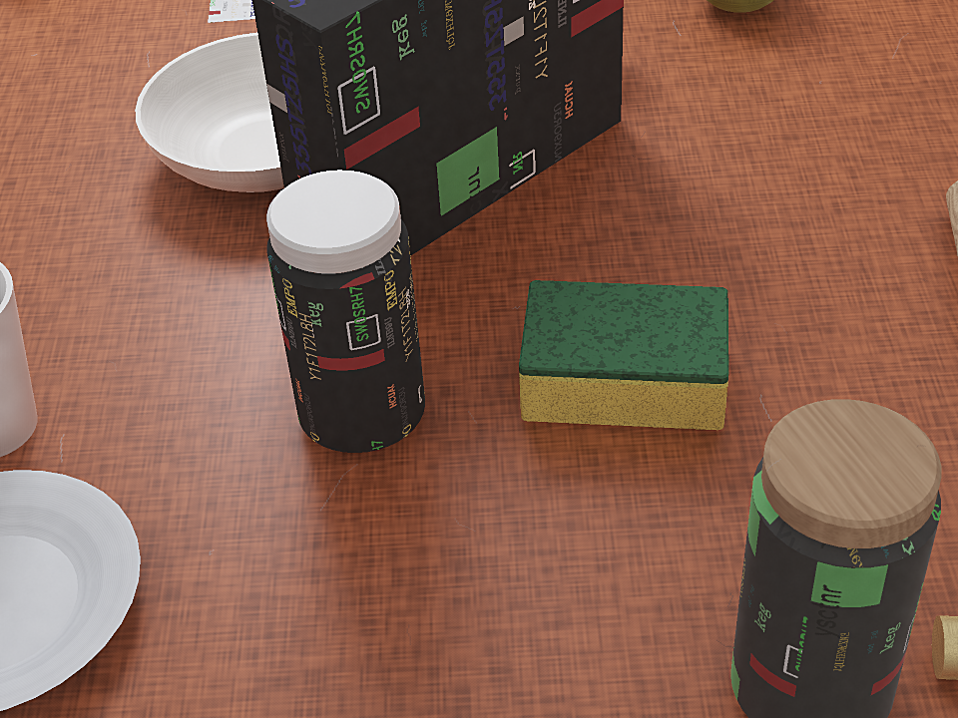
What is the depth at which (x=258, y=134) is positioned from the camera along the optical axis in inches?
37.62

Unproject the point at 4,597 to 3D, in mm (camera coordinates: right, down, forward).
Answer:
(-218, 110, 702)

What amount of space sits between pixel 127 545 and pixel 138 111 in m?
0.317

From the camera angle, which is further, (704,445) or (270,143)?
(270,143)

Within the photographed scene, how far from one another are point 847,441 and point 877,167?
394 millimetres

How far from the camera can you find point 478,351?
2.659 ft

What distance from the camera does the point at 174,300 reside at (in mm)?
852

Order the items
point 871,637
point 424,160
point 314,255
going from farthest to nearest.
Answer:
point 424,160 → point 314,255 → point 871,637

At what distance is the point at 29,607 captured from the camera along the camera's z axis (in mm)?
697

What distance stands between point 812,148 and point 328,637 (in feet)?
1.449

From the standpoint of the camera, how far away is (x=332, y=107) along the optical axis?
765 millimetres

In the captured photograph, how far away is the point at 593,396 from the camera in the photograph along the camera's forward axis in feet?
2.467

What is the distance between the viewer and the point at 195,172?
0.876m

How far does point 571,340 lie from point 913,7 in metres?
0.436

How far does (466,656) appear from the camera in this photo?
26.44 inches

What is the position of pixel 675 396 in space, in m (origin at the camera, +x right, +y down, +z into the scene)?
(0.096, 0.018, 0.746)

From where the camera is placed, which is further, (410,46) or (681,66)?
(681,66)
